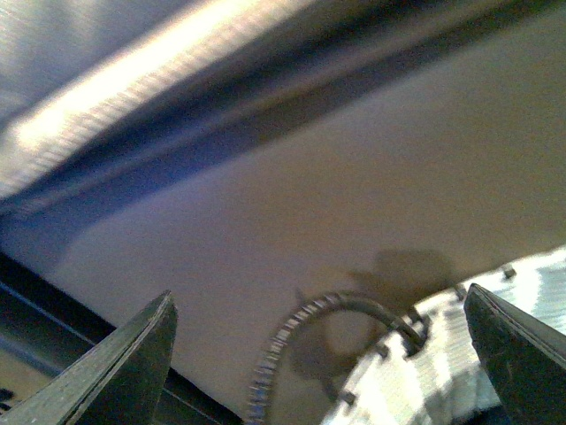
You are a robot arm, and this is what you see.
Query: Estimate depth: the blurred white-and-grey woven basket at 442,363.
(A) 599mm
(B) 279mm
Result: (B)
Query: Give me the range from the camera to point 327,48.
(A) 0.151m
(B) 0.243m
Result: (A)
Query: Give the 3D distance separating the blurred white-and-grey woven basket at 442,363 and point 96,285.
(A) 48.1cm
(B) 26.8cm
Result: (B)
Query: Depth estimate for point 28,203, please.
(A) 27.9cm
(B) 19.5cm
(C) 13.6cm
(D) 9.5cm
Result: (B)
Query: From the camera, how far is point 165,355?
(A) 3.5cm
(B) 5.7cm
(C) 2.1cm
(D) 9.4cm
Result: (D)
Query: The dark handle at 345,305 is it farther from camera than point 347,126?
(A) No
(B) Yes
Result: (B)
